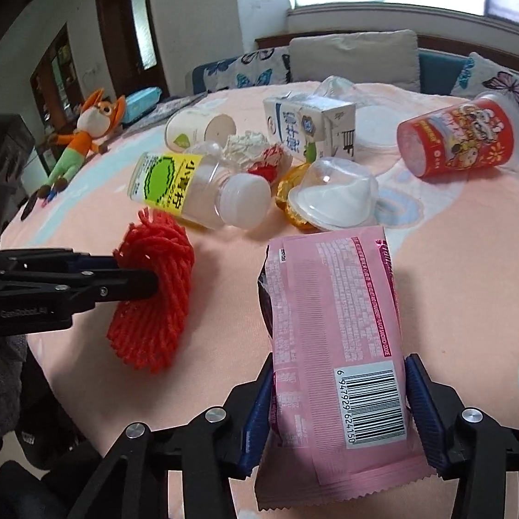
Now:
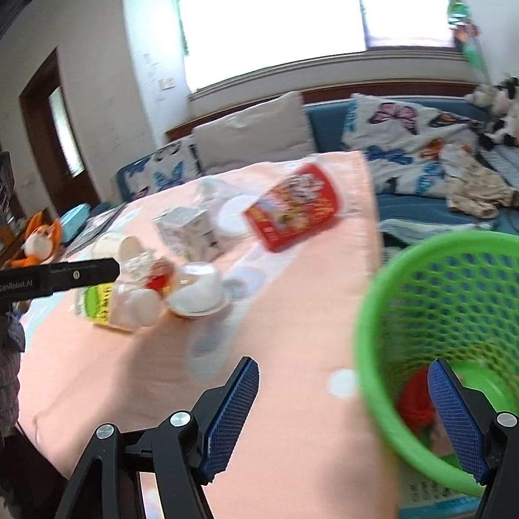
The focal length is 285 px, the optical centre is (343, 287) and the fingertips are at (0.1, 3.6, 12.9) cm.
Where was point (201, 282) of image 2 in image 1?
[349, 186]
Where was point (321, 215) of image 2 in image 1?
[488, 160]
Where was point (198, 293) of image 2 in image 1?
[341, 200]
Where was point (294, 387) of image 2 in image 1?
[478, 370]
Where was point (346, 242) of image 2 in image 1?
[515, 202]
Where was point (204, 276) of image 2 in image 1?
[356, 179]
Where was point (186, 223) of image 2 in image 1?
[326, 109]
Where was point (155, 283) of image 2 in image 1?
[263, 174]
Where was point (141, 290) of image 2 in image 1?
[248, 176]
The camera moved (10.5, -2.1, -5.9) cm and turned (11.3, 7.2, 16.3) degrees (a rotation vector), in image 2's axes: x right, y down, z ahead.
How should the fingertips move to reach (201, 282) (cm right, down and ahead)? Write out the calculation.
Match in image 1: (349, 186)
Lens distortion: too large to triangulate
Depth by eye ≈ 25.6 cm
Right of the camera ≈ -14.0 cm
Down from the camera ≈ -0.5 cm
From the fingertips = (right, down, depth) − fingertips = (-14.0, -0.5, 25.6) − (0.1, 3.6, 12.9) = (-14.1, -4.1, 12.7) cm
Between the fingers? no
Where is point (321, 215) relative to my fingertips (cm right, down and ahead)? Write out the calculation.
Match in image 1: (488, 160)
Lens distortion: too large to triangulate
Depth by eye ≈ 33.0 cm
Right of the camera ≈ -2.6 cm
Down from the camera ≈ -8.6 cm
From the fingertips = (right, down, depth) − fingertips = (-2.6, -8.6, 33.0) − (0.1, 3.6, 12.9) = (-2.7, -12.2, 20.1) cm
Between the fingers? no
